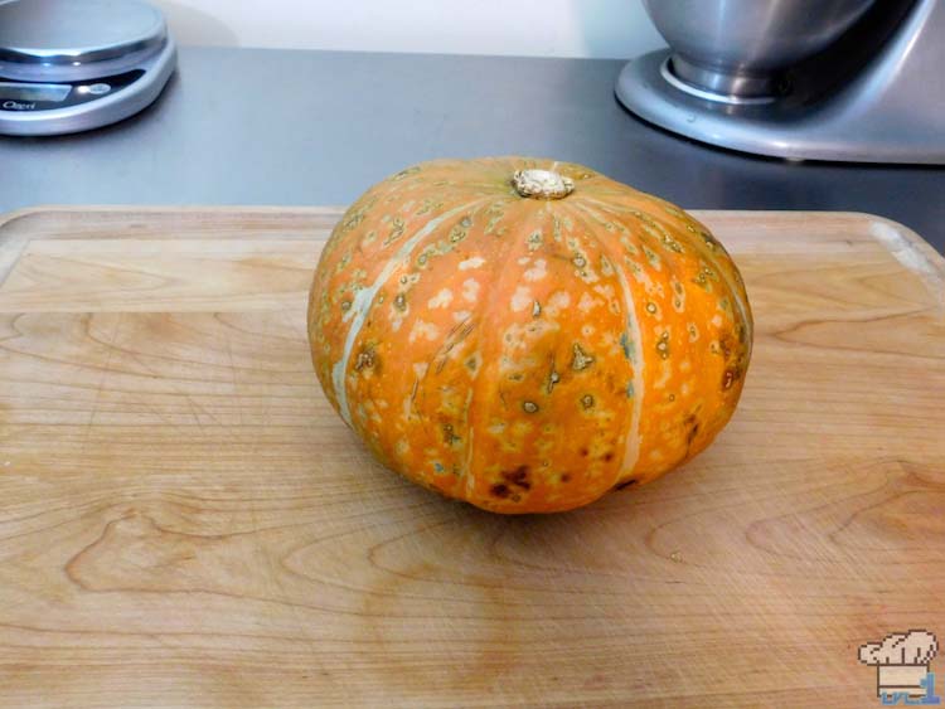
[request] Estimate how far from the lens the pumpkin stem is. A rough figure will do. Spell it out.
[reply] six hundred fifty-one millimetres
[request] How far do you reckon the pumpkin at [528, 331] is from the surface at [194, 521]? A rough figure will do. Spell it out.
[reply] one hundred ninety-two millimetres
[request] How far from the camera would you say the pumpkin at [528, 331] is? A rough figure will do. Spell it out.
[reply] five hundred ninety-nine millimetres
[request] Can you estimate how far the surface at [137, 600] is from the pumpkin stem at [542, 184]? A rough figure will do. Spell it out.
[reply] two hundred sixty-six millimetres
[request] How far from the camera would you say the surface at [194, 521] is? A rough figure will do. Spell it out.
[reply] six hundred sixty-two millimetres
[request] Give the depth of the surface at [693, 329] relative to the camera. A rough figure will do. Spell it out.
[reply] six hundred twenty-four millimetres
